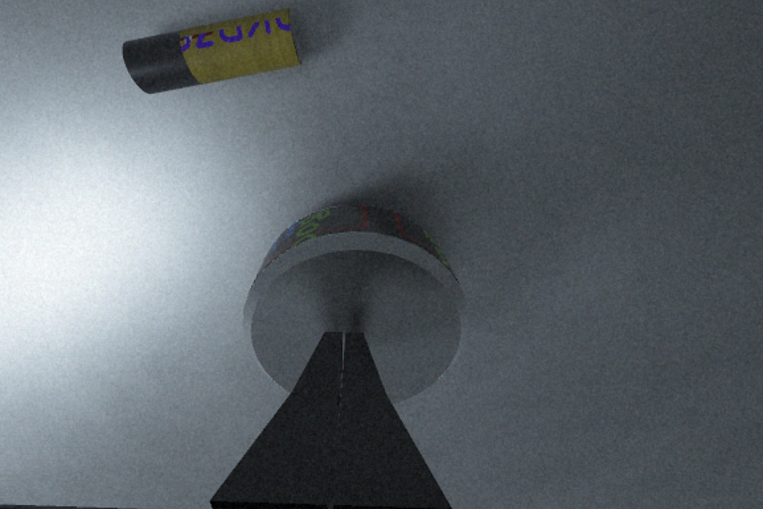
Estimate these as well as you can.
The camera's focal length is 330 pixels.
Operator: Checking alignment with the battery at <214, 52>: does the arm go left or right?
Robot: left
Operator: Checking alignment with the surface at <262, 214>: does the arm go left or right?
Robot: left
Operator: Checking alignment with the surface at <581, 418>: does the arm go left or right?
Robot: right
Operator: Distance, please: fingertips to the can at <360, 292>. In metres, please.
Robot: 0.021 m
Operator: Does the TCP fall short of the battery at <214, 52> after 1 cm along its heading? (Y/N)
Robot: Y
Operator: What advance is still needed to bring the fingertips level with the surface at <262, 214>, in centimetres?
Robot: 3.9 cm
